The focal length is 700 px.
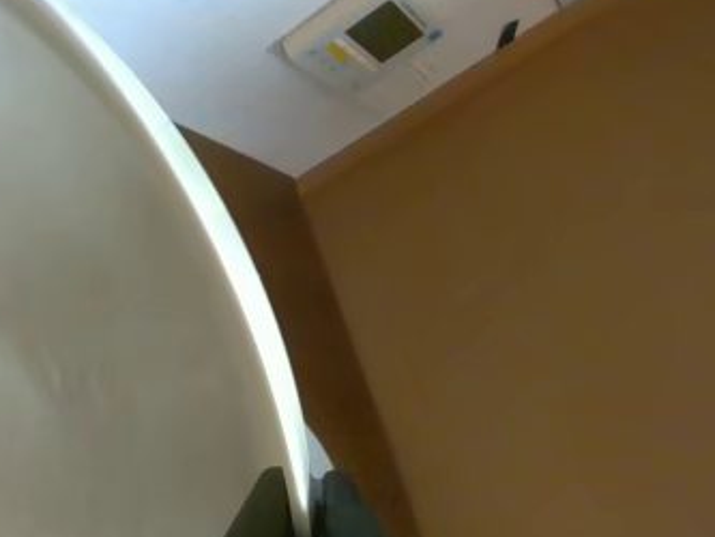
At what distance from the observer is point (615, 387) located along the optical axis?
69.6cm

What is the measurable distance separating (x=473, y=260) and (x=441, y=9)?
265mm

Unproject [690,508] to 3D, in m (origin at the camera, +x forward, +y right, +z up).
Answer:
(0.656, 0.298, -0.216)

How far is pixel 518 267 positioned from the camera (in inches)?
29.61

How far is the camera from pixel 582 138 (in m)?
0.741

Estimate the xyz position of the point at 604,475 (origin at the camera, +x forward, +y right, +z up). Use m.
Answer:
(0.690, 0.234, -0.197)

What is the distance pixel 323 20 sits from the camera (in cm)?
63.6

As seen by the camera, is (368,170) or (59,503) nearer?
(59,503)

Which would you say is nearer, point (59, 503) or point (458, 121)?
point (59, 503)

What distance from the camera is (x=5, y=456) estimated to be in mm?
123

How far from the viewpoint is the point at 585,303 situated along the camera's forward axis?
718 millimetres

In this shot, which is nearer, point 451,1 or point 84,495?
point 84,495

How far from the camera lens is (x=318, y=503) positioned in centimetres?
8.2

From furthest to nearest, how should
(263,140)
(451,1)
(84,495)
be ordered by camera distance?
(263,140) → (451,1) → (84,495)

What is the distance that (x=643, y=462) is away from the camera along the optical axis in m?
0.677

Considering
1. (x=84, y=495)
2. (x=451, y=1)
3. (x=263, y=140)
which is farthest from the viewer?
(x=263, y=140)

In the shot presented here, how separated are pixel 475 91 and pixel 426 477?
43.3 centimetres

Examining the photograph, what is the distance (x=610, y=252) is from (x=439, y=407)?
24.0cm

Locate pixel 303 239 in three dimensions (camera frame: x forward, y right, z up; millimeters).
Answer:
(834, -66, 35)

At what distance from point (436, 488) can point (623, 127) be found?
42.2 cm

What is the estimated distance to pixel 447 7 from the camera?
0.692 m

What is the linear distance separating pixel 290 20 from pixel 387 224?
281mm

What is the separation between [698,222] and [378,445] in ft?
1.276
